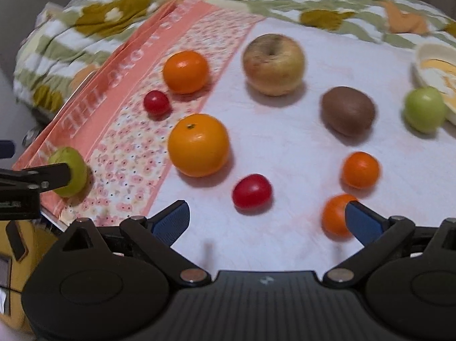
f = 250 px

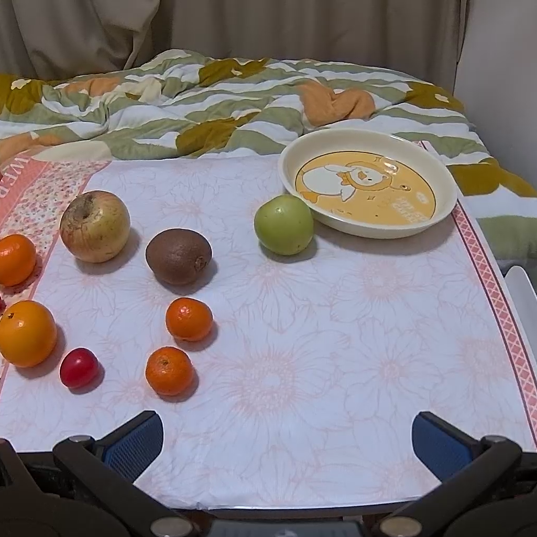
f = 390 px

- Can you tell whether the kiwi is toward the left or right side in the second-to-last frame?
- Right.
